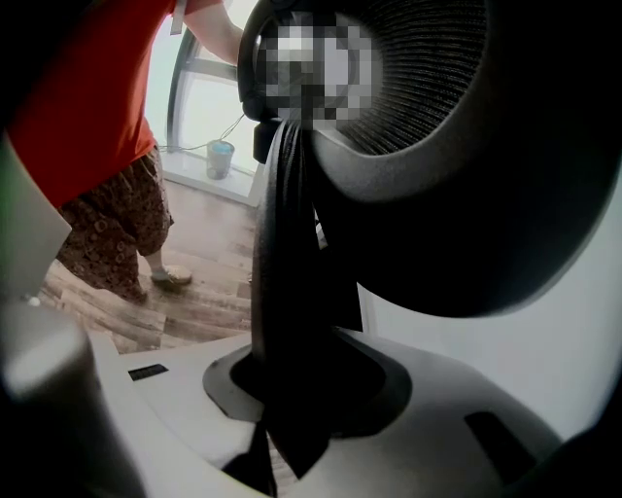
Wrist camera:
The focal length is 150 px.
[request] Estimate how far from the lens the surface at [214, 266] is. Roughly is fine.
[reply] Its depth is about 0.87 metres.
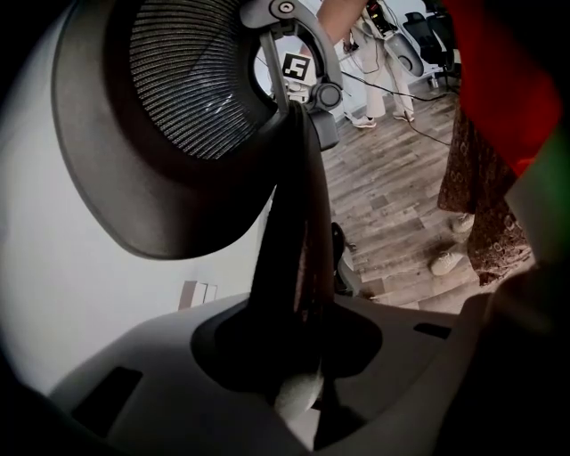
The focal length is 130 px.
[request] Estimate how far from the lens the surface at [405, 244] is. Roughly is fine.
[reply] Its depth is about 0.70 metres.
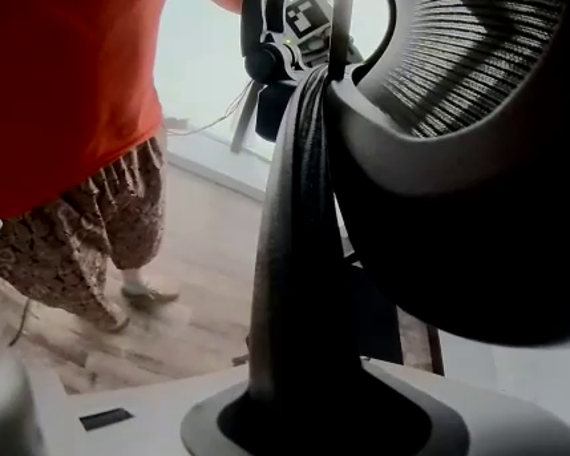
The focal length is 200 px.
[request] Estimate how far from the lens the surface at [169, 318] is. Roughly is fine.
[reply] Its depth is about 0.79 metres.
